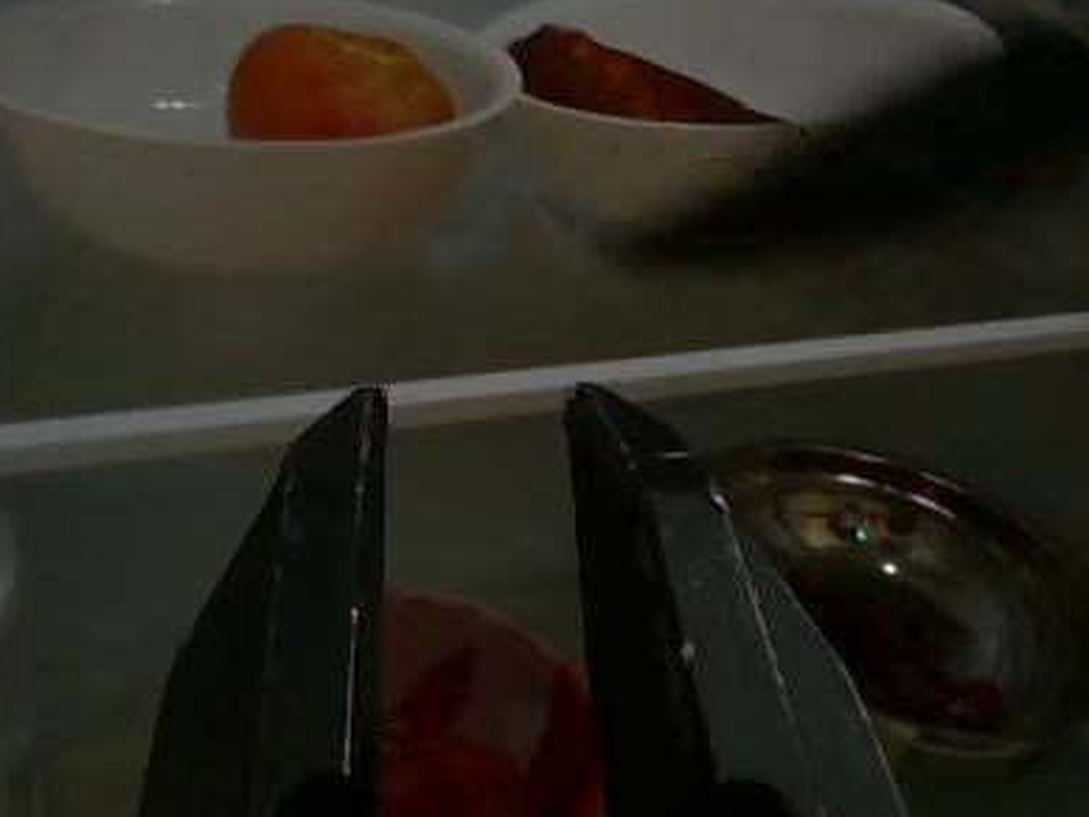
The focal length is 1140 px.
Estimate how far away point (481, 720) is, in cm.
42.2
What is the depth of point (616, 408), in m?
0.095
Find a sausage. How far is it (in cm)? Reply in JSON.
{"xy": [616, 82], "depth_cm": 37.9}
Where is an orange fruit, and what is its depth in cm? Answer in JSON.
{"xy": [335, 80], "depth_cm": 30.8}
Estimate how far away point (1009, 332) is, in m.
0.347
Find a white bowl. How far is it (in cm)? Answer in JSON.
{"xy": [209, 200], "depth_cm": 28.1}
